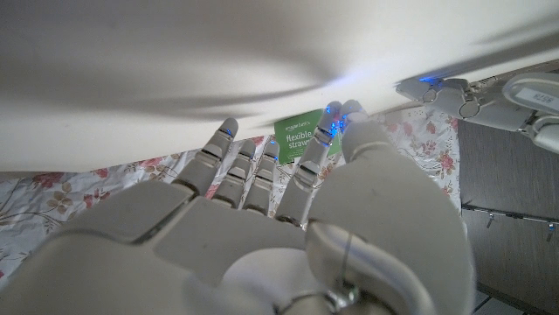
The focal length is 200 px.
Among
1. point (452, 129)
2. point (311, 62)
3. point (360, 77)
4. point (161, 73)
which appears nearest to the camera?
point (161, 73)

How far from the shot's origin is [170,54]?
8.0cm

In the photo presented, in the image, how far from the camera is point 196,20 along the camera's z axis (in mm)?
65

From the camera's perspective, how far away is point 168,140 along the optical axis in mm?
254

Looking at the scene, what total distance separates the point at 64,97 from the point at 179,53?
0.065 meters

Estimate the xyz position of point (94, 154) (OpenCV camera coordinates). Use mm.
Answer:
(-224, -11, 233)

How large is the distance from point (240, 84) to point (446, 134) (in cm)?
102.8

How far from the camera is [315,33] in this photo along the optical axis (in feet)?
0.292

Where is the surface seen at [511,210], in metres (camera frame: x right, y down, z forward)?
(1.755, 0.325, 1.502)

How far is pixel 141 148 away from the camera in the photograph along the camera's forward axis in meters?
0.267

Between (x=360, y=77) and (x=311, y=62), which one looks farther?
(x=360, y=77)

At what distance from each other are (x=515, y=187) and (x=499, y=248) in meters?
0.506

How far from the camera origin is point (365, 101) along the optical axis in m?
0.282

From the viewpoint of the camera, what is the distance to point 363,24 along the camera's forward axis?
0.297 feet

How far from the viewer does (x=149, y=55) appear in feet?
0.253

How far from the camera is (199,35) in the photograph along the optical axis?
72mm

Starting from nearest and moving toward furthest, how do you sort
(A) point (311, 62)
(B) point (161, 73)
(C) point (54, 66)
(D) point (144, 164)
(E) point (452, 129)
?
(C) point (54, 66) → (B) point (161, 73) → (A) point (311, 62) → (D) point (144, 164) → (E) point (452, 129)

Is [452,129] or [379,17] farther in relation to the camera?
[452,129]

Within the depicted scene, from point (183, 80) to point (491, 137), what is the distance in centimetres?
216.8

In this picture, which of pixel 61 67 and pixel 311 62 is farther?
pixel 311 62

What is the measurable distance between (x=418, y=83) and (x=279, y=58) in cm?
17.7

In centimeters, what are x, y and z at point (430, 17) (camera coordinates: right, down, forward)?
(7.3, -6.7, 9.7)

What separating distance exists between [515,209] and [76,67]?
234.4cm
